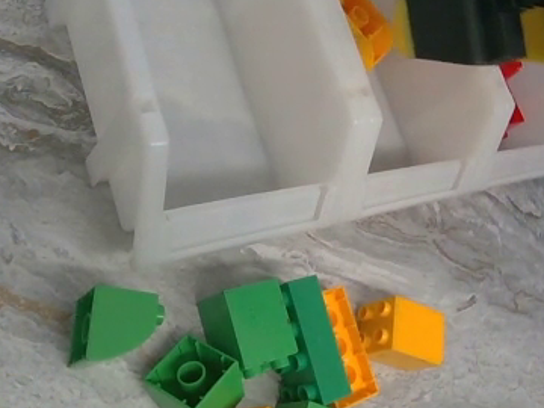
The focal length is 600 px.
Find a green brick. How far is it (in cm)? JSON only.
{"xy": [197, 384], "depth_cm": 26.7}
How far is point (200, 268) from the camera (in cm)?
31.4
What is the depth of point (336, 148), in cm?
30.9
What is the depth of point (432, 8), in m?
0.278
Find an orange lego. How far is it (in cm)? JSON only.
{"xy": [404, 333], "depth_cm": 33.1}
